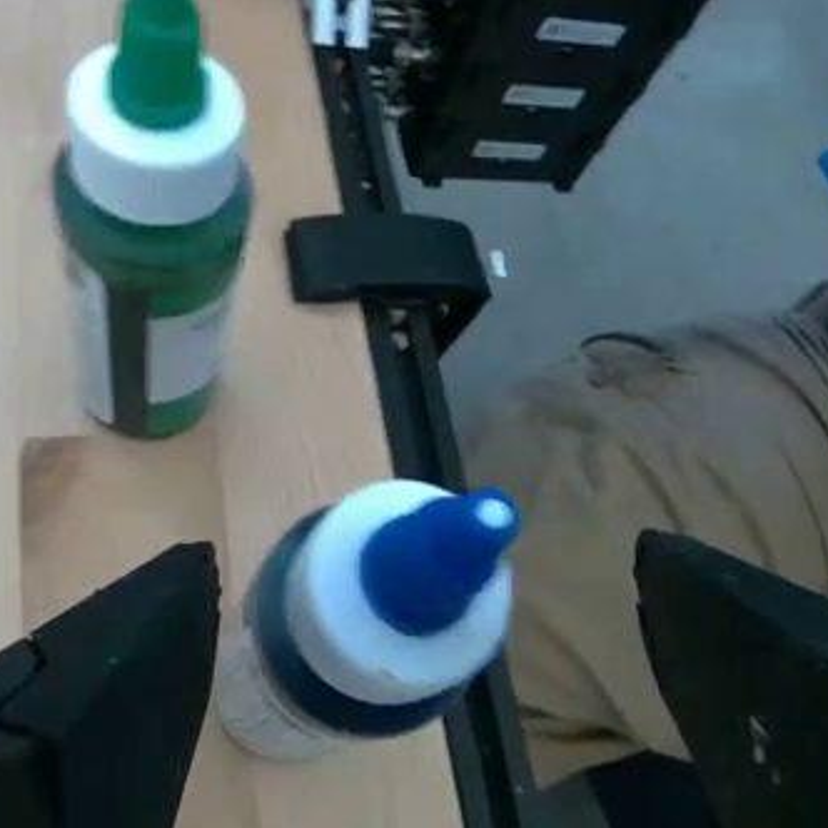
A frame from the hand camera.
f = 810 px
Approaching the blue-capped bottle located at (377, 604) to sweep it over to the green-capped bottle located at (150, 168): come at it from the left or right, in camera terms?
right

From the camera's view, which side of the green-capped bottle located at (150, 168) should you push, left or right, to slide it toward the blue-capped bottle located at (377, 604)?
left

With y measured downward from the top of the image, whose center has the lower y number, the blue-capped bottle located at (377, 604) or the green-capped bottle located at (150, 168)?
the green-capped bottle

